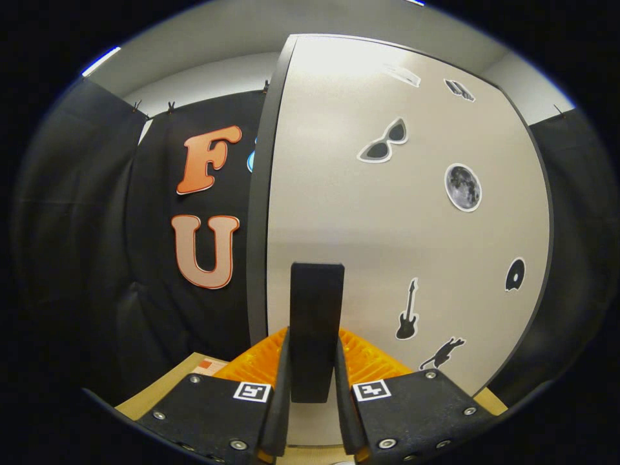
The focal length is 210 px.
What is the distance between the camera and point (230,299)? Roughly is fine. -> roughly 0.67m
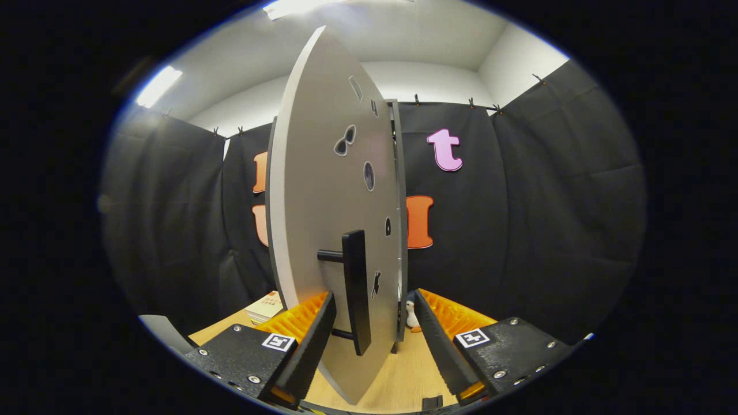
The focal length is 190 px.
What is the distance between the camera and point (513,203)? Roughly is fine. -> roughly 0.85m
